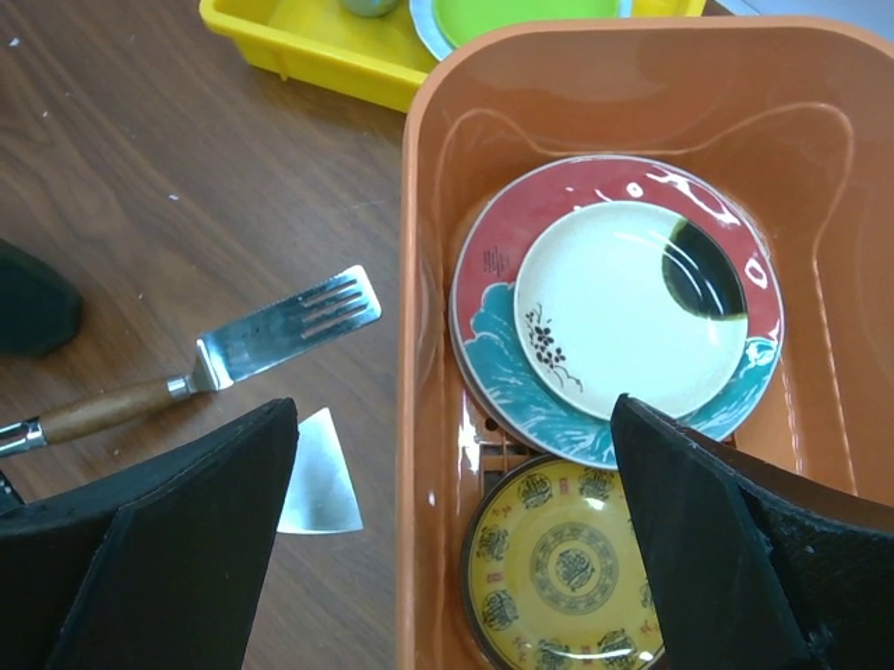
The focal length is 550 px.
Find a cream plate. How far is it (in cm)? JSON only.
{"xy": [632, 299], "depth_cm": 36.8}
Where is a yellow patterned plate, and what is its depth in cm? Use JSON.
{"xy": [556, 596], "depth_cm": 34.1}
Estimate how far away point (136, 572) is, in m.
0.076
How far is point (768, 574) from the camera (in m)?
0.075
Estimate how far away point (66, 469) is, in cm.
40.0
